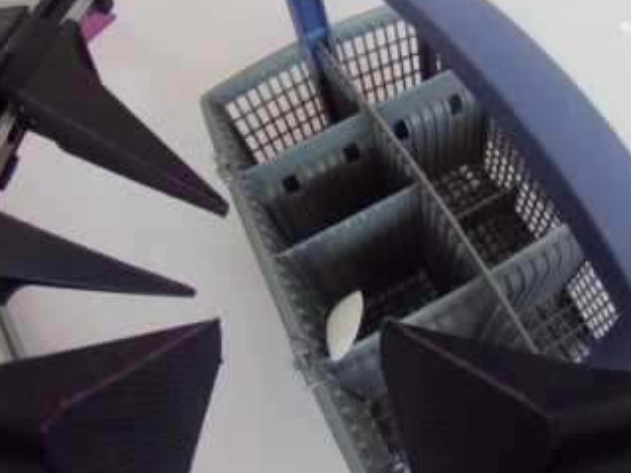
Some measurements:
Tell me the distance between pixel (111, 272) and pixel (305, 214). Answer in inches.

5.3 inches

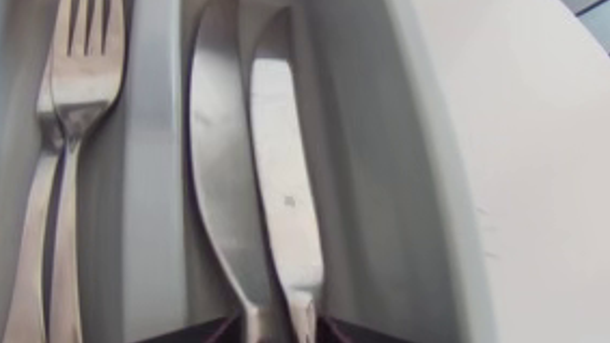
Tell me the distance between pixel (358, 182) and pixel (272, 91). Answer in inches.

1.9 inches

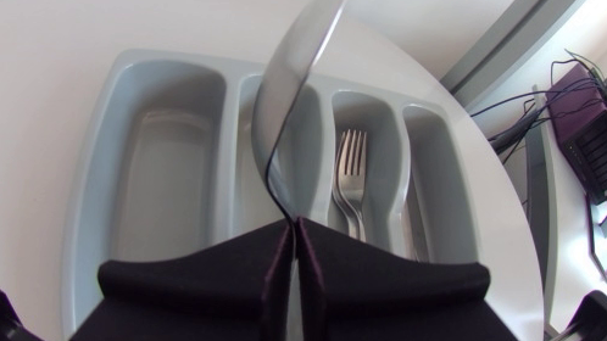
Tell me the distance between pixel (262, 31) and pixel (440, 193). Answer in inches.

10.2 inches

